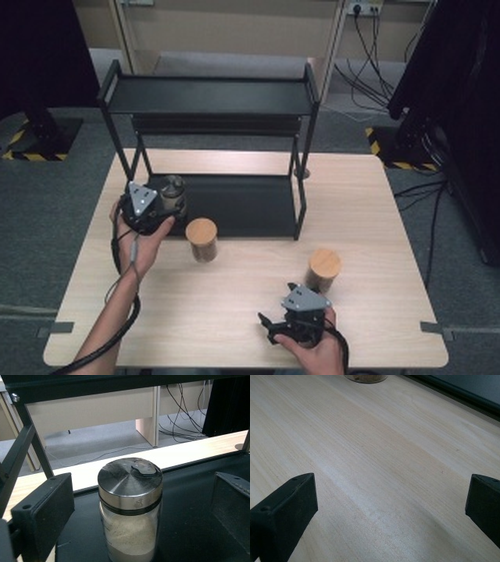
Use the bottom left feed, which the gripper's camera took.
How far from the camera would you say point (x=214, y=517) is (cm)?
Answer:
Approx. 22.7 centimetres.
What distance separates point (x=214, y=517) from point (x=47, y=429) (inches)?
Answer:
Approx. 58.1 inches.
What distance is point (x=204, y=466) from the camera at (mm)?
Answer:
Approx. 324 millimetres.
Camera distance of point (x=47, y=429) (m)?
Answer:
Approx. 1.426 metres.
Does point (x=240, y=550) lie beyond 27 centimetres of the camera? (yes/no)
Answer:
No.
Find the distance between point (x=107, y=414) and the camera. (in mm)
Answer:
Approx. 1491 millimetres.
